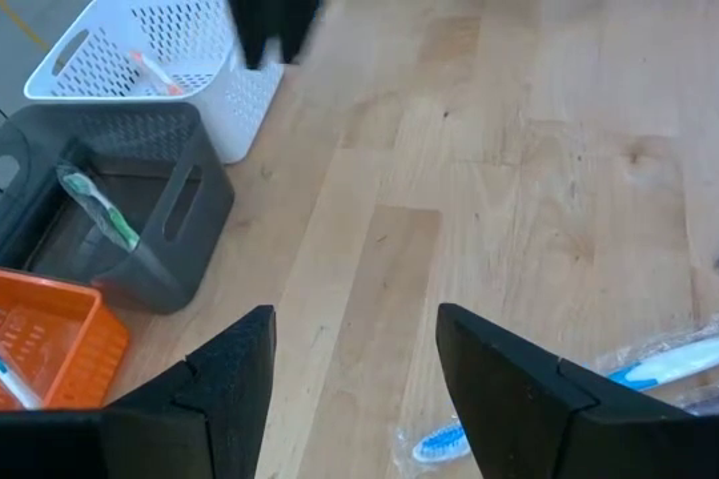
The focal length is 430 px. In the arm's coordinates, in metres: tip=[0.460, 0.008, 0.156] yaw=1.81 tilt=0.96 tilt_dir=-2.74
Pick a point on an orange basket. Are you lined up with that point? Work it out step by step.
Orange basket: at (63, 334)
Going straight down, the gripper lands at: (396, 433)
Gap right in the picture: about -0.242 m
Gap up in the picture: about 0.077 m
Picture right, in the arm's axes = (cos(yaw), sin(yaw)) = (cos(1.81), sin(1.81)) = (-0.237, 0.972)
Picture up, in the arm's axes = (-sin(yaw), cos(yaw)) = (-0.972, -0.237)
Move = gap right * picture right + gap up * picture up = -0.242 * (-0.237, 0.972) + 0.077 * (-0.972, -0.237) = (-0.017, -0.253) m
Goal = tip + move = (0.460, 0.008) + (-0.017, -0.253) = (0.443, -0.245) m
Distance to move = sqrt((-0.017)^2 + (-0.253)^2) = 0.254 m
Lined up (within 0.02 m)? 0.254 >= 0.02, so no
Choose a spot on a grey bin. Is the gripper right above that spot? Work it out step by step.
Grey bin: at (7, 221)
Going straight down, the gripper lands at: (396, 433)
Gap right in the picture: about -0.304 m
Gap up in the picture: about 0.170 m
Picture right, in the arm's axes = (cos(yaw), sin(yaw)) = (cos(1.81), sin(1.81)) = (-0.237, 0.972)
Picture up, in the arm's axes = (-sin(yaw), cos(yaw)) = (-0.972, -0.237)
Move = gap right * picture right + gap up * picture up = -0.304 * (-0.237, 0.972) + 0.170 * (-0.972, -0.237) = (-0.093, -0.336) m
Goal = tip + move = (0.460, 0.008) + (-0.093, -0.336) = (0.367, -0.328) m
Distance to move = sqrt((-0.093)^2 + (-0.336)^2) = 0.349 m
Lined up (within 0.02 m)? 0.349 >= 0.02, so no
